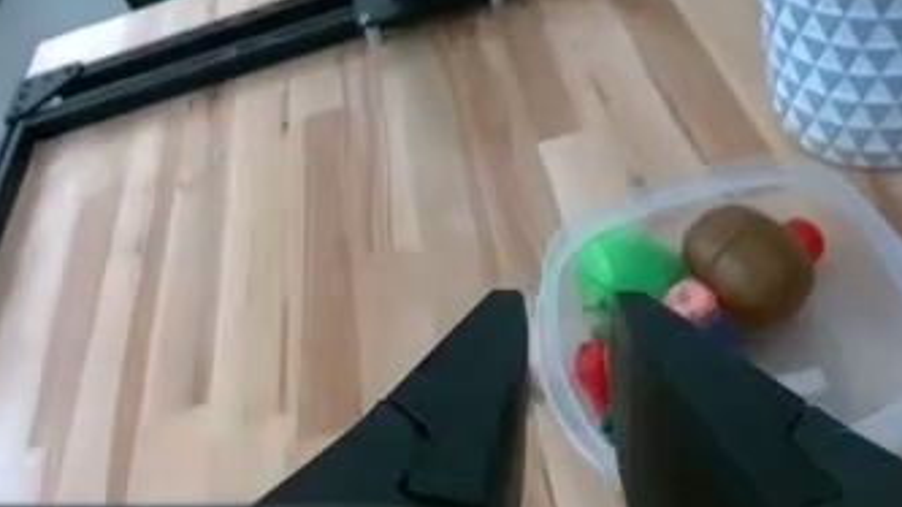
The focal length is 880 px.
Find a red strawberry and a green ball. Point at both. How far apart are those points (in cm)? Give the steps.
Red strawberry: pixel (800, 229), depth ≈ 44.4 cm
Green ball: pixel (624, 261), depth ≈ 42.3 cm
Offset across the image ≈ 9.4 cm
Depth offset = 44.4 − 42.3 = 2.1 cm
Straight-line distance = √(offset across the image² + depth offset²) = √(9.4² + 2.1²) = 9.6 cm
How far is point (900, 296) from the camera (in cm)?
42.6
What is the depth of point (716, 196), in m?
0.504
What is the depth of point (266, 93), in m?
0.700
